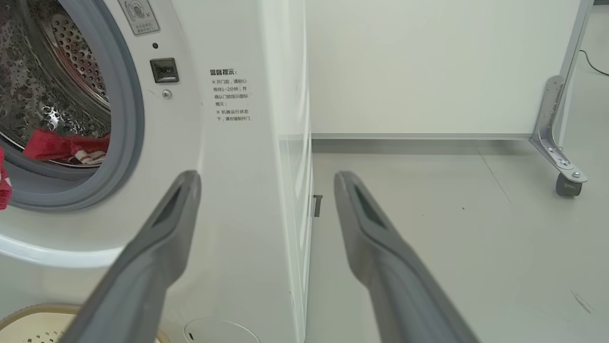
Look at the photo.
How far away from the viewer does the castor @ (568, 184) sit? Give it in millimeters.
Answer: About 795 millimeters
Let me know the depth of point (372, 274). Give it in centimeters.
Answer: About 8.1 centimeters
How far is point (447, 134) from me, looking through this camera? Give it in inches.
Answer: About 36.2 inches
